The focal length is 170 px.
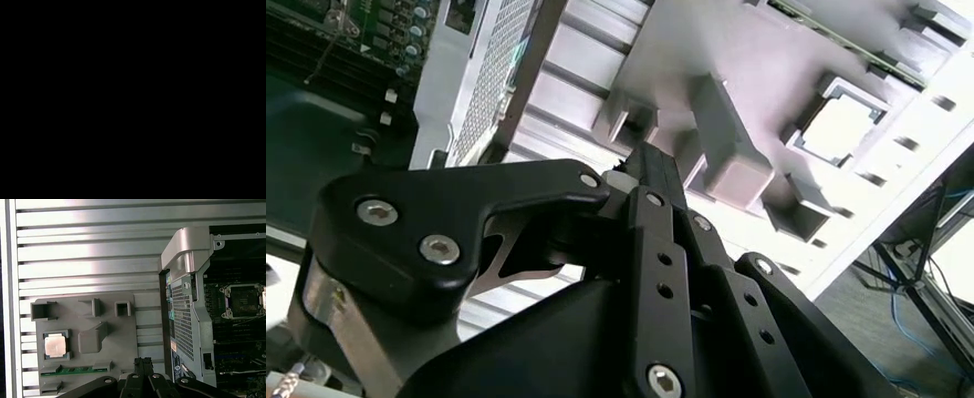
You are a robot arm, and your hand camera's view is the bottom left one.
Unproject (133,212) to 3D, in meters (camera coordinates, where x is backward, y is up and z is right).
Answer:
(-0.377, 0.202, 0.001)

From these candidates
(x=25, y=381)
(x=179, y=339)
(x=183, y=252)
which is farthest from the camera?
(x=25, y=381)

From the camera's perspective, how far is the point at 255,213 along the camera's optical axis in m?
0.382

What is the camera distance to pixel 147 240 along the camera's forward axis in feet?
1.230

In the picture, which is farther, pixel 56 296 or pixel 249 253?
pixel 56 296

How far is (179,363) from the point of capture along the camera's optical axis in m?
0.351

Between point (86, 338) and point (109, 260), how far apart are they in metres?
0.207

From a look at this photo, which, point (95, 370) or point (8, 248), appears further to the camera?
point (8, 248)

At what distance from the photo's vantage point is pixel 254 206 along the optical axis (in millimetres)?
382

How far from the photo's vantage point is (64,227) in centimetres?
37.3

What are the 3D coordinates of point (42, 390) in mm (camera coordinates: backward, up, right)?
(-330, -182, -182)

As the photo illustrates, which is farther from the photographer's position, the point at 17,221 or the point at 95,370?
the point at 17,221

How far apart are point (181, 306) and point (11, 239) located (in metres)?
0.397

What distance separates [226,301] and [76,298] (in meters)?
0.325

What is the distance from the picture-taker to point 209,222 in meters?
0.379

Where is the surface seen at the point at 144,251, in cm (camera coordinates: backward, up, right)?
(-37.4, 11.2, 2.9)

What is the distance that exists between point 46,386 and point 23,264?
27.0 cm

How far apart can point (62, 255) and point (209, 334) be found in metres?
0.336

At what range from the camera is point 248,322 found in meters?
0.352

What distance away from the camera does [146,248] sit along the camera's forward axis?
0.374 meters

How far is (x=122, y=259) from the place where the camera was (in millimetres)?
373

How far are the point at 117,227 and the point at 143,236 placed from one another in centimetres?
6.3

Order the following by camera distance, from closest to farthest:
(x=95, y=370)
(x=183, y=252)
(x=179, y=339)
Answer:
(x=183, y=252), (x=179, y=339), (x=95, y=370)
